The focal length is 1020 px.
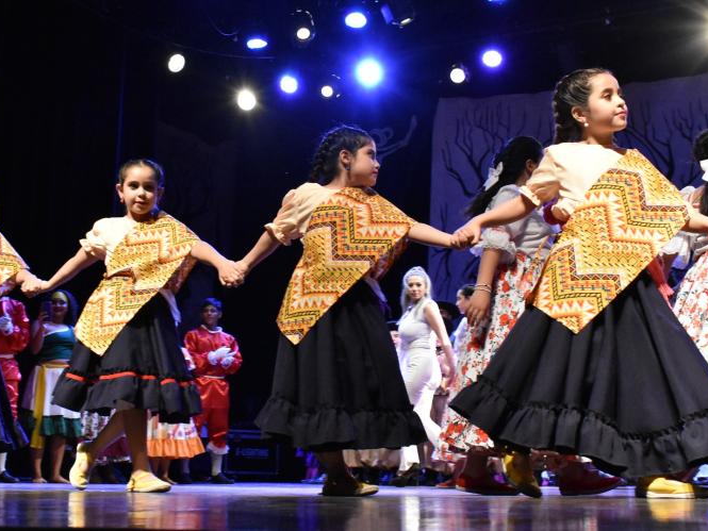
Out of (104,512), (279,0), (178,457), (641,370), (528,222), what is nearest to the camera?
(104,512)

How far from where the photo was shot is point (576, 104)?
3606 mm

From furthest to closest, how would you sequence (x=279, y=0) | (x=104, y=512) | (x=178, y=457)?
(x=279, y=0) → (x=178, y=457) → (x=104, y=512)

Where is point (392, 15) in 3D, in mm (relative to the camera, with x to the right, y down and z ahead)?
(335, -2192, 8944)

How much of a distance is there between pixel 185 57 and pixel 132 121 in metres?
0.84

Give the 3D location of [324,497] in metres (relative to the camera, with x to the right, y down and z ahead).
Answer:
(-0.11, 0.82, 3.62)

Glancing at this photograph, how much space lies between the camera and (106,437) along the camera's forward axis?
4.23 m

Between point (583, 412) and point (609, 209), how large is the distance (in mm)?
677

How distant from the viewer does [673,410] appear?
312 cm

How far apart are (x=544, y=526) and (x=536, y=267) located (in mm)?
2000

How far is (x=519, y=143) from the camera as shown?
444 centimetres

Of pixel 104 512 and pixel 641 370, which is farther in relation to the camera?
pixel 641 370

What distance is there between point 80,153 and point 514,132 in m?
4.07

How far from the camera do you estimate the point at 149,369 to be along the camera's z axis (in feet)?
13.6

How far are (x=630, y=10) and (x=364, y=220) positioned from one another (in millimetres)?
5713

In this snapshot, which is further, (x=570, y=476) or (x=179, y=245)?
(x=179, y=245)

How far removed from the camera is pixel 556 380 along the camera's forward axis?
3209 mm

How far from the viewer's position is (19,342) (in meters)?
7.44

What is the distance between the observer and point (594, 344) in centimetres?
324

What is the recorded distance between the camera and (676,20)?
892 cm

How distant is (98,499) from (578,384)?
158cm

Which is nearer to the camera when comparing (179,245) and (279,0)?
(179,245)

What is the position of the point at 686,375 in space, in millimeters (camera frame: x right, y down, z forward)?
(1008, 333, 3126)
